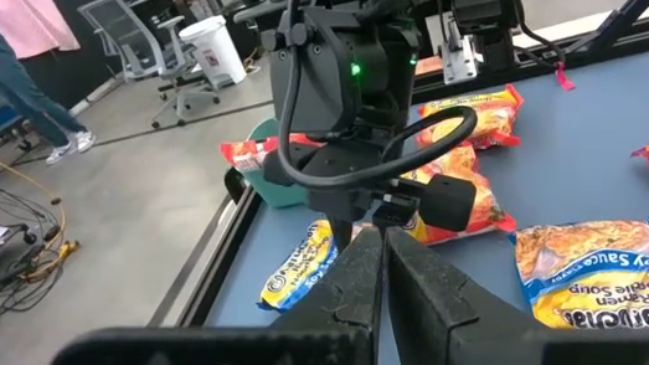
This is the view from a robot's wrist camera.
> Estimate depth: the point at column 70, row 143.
393.2 centimeters, roughly.
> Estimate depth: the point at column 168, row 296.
186.6 centimeters, roughly.
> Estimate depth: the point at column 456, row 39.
71.8 centimeters, roughly.
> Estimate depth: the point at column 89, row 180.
334.0 centimeters, roughly.
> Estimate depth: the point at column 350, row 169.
27.8 centimeters, roughly.
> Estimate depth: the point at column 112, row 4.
323.3 centimeters, roughly.
